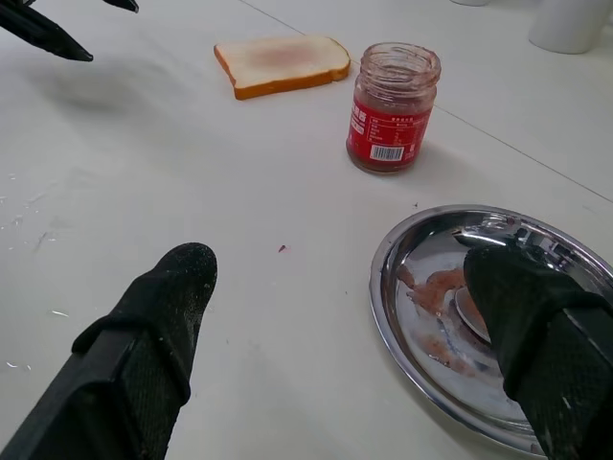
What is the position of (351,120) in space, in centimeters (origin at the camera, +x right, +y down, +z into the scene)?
(3.9, -8.6, 29.6)

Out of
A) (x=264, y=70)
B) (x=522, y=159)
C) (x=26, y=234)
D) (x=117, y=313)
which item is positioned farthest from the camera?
(x=264, y=70)

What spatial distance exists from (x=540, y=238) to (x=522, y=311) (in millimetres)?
195

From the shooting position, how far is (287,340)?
0.21m

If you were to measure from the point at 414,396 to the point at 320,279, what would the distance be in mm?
85

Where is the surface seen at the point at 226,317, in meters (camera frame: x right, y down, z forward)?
(-0.044, 0.052, 0.222)

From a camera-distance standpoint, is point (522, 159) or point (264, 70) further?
point (264, 70)

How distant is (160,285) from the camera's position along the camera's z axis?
7.7cm

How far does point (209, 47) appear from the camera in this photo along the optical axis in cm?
45.8

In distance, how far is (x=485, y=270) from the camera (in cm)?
9.3

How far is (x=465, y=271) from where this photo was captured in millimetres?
106

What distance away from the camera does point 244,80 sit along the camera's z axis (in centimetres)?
38.8

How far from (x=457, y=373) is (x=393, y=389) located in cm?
3.4

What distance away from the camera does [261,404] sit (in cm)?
18.8

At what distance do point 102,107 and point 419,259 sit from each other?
326 mm

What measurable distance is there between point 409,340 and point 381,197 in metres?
0.12

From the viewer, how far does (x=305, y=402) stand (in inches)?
7.48

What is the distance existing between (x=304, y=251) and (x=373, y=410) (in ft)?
0.35

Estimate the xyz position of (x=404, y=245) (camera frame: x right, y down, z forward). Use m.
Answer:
(0.066, 0.011, 0.243)

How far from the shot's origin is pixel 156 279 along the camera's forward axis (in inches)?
3.11

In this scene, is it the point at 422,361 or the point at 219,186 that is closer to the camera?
the point at 422,361

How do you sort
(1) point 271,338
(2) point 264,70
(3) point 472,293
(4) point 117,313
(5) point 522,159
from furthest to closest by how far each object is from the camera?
(2) point 264,70 > (5) point 522,159 > (1) point 271,338 > (3) point 472,293 > (4) point 117,313
